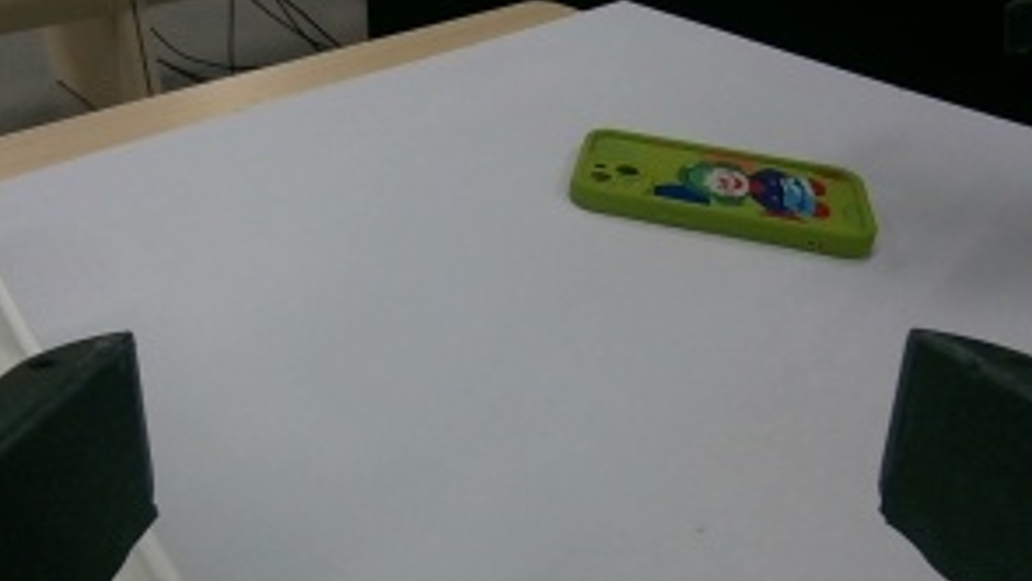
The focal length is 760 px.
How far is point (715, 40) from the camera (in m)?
0.618
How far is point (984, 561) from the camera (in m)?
0.077
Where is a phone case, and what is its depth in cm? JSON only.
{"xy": [708, 187], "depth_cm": 39.8}
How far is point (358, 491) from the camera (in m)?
0.245
